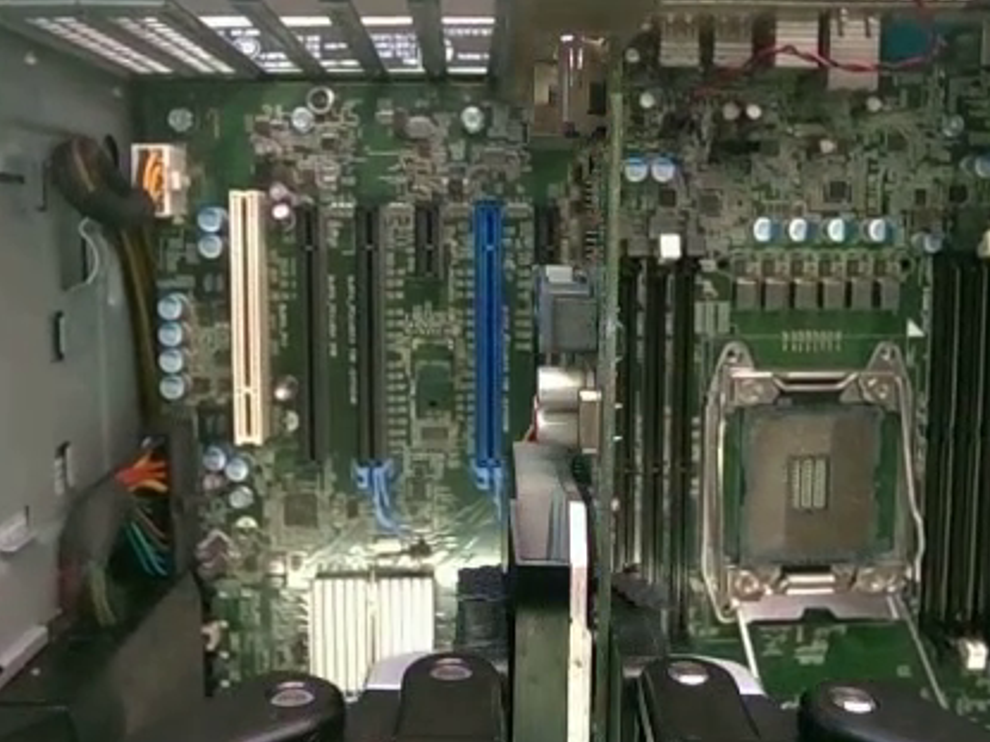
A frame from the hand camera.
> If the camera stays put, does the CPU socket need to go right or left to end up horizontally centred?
left
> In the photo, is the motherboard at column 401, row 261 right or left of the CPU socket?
left
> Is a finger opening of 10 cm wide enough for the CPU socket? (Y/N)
Y
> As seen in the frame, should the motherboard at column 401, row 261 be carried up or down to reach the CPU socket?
down
